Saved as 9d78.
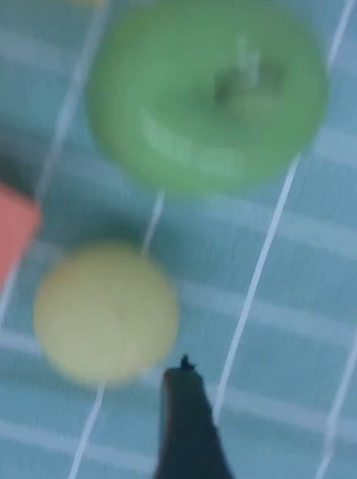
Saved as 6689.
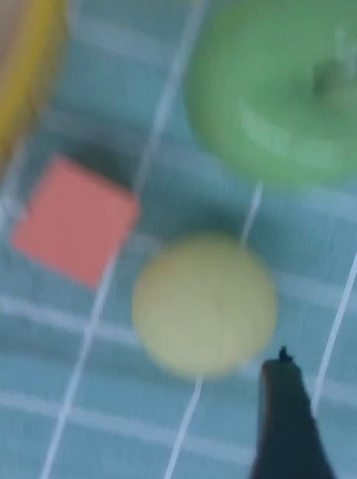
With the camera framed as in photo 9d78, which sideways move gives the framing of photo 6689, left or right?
left

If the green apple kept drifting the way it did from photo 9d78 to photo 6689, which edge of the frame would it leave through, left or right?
right

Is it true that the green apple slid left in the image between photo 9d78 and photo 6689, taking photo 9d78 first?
no

